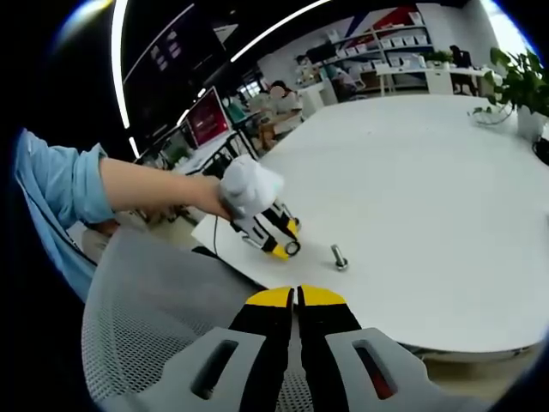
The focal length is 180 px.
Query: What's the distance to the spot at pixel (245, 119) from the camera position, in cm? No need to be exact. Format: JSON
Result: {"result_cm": 208}
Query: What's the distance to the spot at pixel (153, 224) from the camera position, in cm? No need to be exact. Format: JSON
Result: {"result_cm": 383}
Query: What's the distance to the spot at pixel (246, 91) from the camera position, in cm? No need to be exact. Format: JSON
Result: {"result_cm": 417}
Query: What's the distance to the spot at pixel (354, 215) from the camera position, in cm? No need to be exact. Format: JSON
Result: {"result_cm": 35}
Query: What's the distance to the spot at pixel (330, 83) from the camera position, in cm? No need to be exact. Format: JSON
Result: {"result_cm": 325}
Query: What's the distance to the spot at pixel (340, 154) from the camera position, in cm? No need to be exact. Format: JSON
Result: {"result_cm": 55}
